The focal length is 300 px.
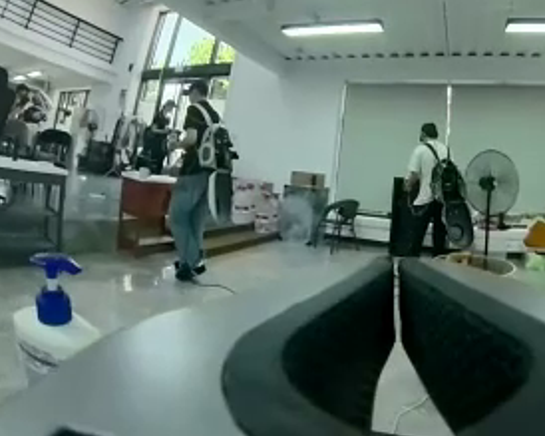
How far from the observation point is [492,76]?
3609 millimetres

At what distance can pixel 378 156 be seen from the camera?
16.858ft

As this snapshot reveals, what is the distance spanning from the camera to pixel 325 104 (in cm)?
537.9

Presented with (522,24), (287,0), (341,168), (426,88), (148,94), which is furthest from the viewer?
(148,94)

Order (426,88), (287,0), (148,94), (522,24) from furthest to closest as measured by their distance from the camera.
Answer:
(148,94) → (426,88) → (287,0) → (522,24)

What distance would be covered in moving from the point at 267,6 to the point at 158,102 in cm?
425.7

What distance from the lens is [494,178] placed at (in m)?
3.31

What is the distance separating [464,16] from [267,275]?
4.09 metres

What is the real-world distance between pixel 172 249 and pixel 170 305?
150.2 cm

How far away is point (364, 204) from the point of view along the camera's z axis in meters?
5.42

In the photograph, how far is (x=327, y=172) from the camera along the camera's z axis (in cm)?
557.4

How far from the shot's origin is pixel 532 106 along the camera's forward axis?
340.2cm

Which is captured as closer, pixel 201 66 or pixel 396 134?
pixel 396 134

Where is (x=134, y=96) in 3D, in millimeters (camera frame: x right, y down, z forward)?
(-3417, -2570, 7031)

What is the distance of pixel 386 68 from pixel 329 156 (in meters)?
1.97

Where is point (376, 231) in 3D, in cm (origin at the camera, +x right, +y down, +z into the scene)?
(176.0, 30.6, 519.5)

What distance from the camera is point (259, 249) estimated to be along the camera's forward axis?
15.964 ft

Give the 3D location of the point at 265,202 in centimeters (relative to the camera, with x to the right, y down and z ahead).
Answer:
(-12.4, -27.6, 562.6)

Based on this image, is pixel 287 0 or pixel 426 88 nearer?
pixel 287 0

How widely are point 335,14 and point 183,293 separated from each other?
147.72 inches

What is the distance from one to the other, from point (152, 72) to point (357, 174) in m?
5.27

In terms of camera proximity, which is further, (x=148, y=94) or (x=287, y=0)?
(x=148, y=94)

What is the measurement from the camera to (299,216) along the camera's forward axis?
5365 mm
